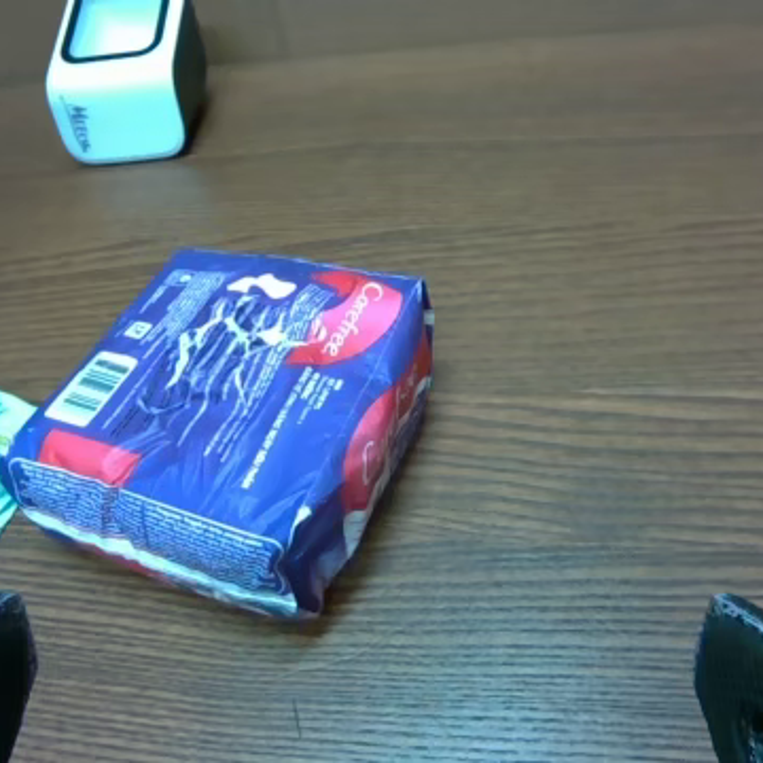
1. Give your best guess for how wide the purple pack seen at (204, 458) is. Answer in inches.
around 4.7 in
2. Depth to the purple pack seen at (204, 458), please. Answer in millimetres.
around 216 mm
